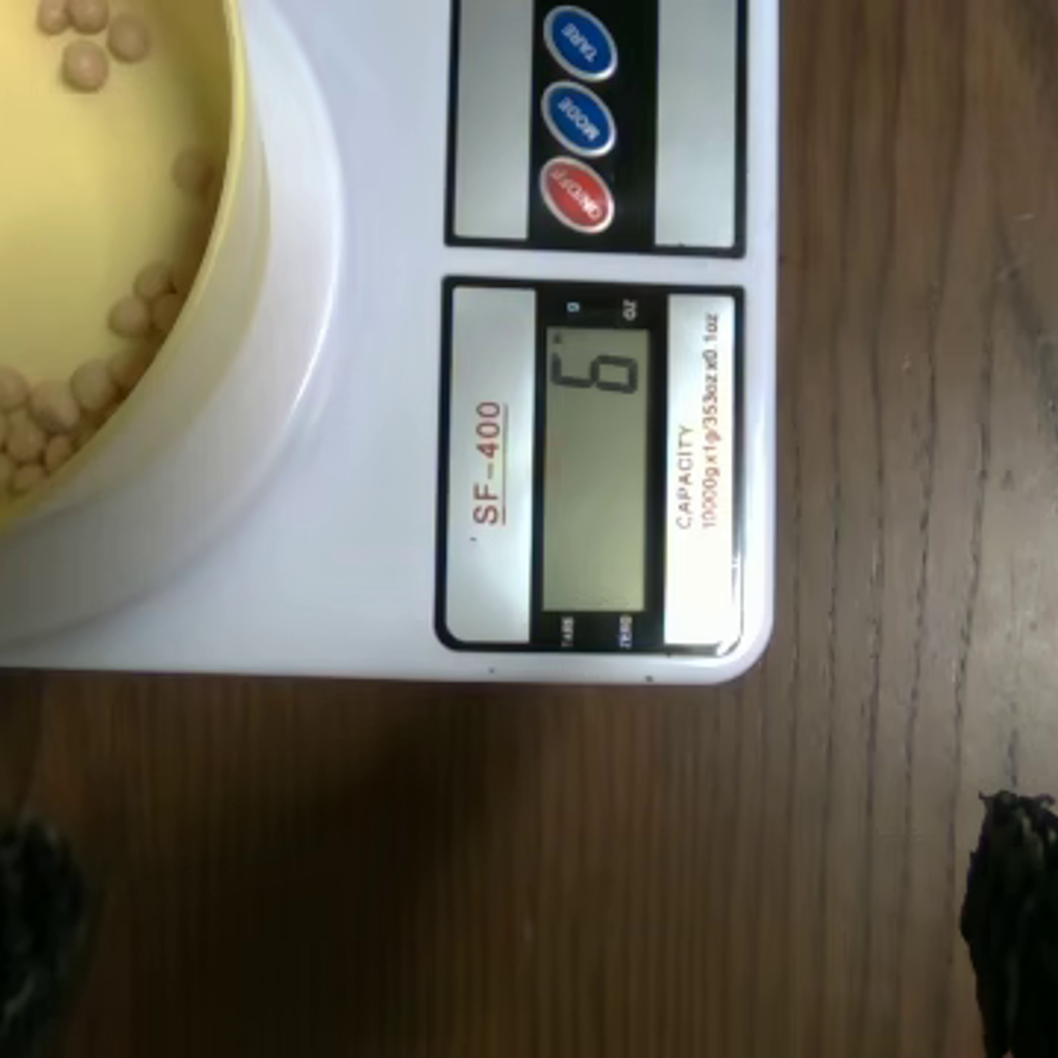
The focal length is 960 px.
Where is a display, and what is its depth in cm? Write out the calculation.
Location: (595, 357)
Edge pixels: (593, 610), (600, 331)
Apparent span = sqrt((600 - 593)^2 + (610 - 331)^2) = 279 px
True span: about 5.1 cm
Distance = focal length * true span / apparent span = 960 * 5.1 / 279 = 17.5 cm
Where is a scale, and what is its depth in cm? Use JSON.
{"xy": [456, 498], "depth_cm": 17.4}
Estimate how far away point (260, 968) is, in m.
0.191
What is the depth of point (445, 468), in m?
0.174
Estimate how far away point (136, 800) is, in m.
0.195
